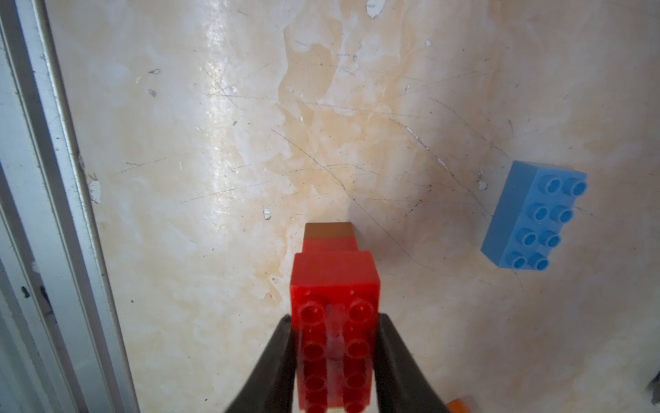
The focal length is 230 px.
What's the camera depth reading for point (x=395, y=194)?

The depth of point (x=395, y=194) is 15.4 cm.

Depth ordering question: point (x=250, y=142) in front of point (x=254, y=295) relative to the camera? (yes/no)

yes

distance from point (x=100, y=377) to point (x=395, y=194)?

As the crow flies, point (x=100, y=377) to point (x=395, y=194) is 28.0 cm.

